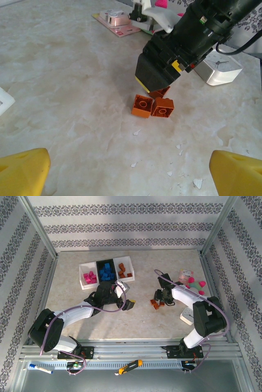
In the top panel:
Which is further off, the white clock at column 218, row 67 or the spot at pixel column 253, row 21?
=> the spot at pixel column 253, row 21
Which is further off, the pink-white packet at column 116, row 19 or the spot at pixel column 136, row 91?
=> the pink-white packet at column 116, row 19
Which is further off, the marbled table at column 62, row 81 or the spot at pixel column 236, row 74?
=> the spot at pixel column 236, row 74
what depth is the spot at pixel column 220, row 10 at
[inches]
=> 7 inches
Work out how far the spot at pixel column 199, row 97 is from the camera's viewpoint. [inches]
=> 14 inches
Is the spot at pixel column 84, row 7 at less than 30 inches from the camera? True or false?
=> true
